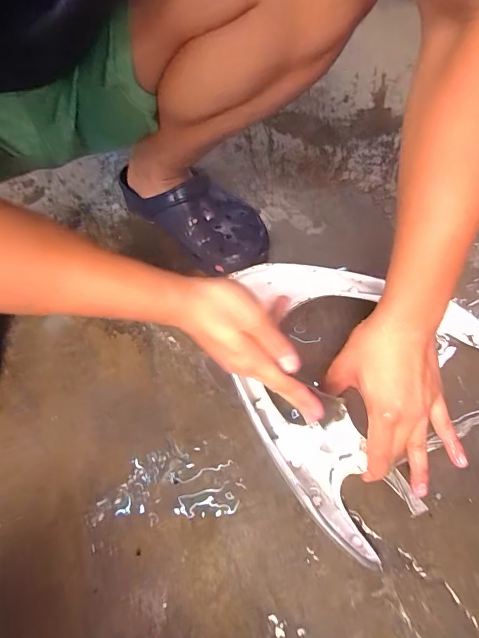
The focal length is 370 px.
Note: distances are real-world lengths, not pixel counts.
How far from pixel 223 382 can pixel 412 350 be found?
22.4 centimetres

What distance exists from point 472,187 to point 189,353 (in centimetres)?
34.8

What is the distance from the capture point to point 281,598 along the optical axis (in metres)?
0.36

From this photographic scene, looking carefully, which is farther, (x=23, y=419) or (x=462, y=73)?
(x=23, y=419)

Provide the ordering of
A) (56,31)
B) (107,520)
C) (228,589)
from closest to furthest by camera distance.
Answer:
(56,31)
(228,589)
(107,520)

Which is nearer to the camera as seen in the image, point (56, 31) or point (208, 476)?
point (56, 31)

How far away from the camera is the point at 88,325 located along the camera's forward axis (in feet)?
1.70

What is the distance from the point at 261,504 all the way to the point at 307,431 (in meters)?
0.09

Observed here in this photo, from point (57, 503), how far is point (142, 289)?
27.4 centimetres

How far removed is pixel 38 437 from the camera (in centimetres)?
45.2

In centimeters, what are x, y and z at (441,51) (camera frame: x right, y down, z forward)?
(14.8, -19.5, 26.4)

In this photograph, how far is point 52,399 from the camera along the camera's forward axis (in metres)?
0.47

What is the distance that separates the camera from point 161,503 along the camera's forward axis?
40.5cm

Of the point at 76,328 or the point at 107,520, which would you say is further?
the point at 76,328

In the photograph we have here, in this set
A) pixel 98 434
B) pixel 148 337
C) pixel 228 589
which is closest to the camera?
pixel 228 589

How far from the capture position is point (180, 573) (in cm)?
37.9

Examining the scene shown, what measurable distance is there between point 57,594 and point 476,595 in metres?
0.41

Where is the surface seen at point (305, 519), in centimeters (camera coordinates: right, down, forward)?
(6.9, 20.6, 38.5)

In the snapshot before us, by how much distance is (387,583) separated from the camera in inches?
14.15

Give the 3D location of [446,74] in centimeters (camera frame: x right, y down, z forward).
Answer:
(15.0, -17.7, 26.2)

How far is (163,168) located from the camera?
0.48m

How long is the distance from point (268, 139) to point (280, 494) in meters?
0.60

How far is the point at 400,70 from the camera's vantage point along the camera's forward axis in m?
0.82
